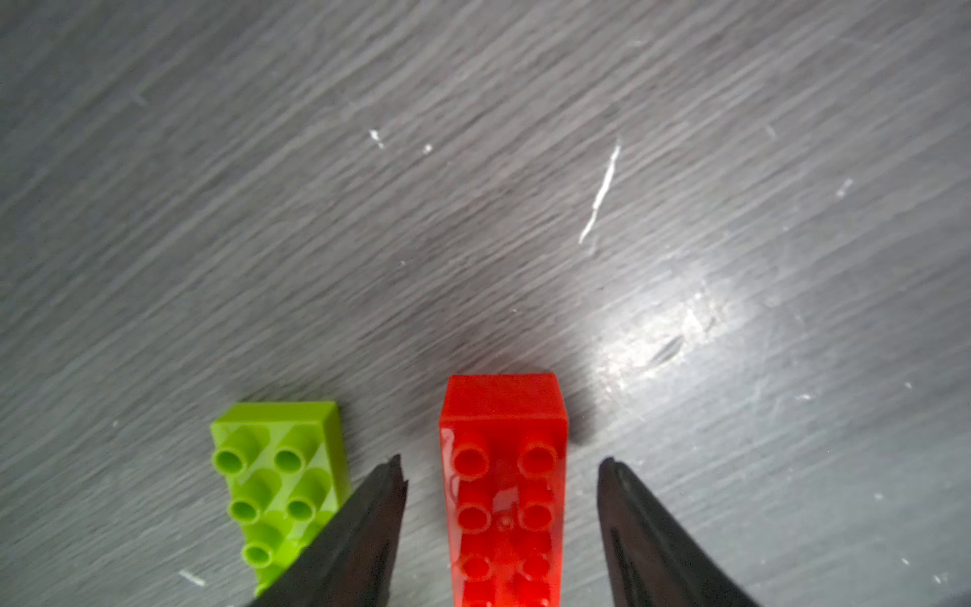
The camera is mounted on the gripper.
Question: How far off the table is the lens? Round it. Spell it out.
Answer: Nine centimetres

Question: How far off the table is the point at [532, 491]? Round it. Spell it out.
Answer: Two centimetres

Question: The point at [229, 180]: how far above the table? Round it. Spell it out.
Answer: Zero centimetres

